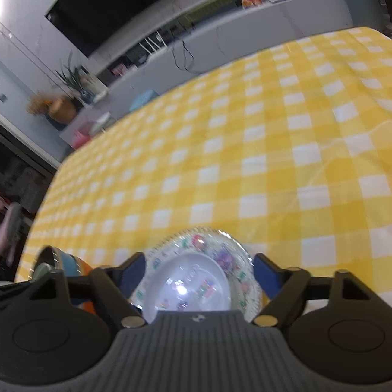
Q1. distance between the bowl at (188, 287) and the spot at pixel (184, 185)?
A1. Around 14.5 centimeters.

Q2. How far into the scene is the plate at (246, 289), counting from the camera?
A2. Depth: 17.9 centimeters.

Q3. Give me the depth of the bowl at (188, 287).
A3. Estimated at 20.7 centimeters.

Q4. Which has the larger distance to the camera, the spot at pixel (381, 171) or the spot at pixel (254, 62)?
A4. The spot at pixel (254, 62) sits farther back.

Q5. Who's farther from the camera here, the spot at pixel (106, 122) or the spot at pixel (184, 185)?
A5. The spot at pixel (106, 122).

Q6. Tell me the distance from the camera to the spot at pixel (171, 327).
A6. The camera is 5.2 centimeters from the spot at pixel (171, 327).

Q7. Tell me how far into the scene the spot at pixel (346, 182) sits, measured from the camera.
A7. The spot at pixel (346, 182) sits about 18.2 centimeters away.

